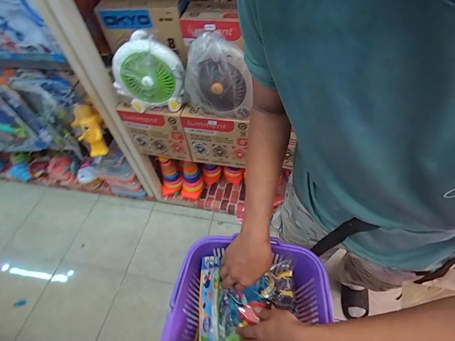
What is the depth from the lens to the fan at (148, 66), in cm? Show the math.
Edges: (143, 29), (143, 113)
True size parallel to the image plane ≈ 29.4 cm
Size in the image = 113 − 29 = 84 px
Focal length ≈ 250 px
Depth = focal length × true size / size in the image = 250 × 29.4 / 84 = 87.5 cm
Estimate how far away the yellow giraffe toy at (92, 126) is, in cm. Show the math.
Edges: (83, 103), (92, 157)
True size parallel to the image plane ≈ 25.2 cm
Size in the image = √((92 − 83)² + (157 − 103)²) = 55 px
Depth = focal length × true size / size in the image = 250 × 25.2 / 55 = 114.5 cm
